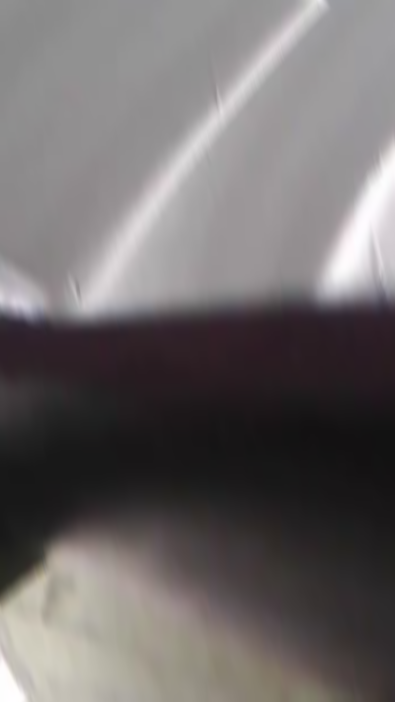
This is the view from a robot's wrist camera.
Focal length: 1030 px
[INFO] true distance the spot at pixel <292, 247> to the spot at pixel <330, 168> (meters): 0.14
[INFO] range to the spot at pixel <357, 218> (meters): 1.43
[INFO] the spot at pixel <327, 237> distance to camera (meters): 1.45
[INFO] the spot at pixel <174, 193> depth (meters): 1.37
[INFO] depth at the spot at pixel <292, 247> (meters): 1.46
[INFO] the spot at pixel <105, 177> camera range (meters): 1.33
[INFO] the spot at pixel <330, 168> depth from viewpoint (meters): 1.36
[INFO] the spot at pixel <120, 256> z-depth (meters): 1.43
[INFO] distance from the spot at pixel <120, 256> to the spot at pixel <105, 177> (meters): 0.13
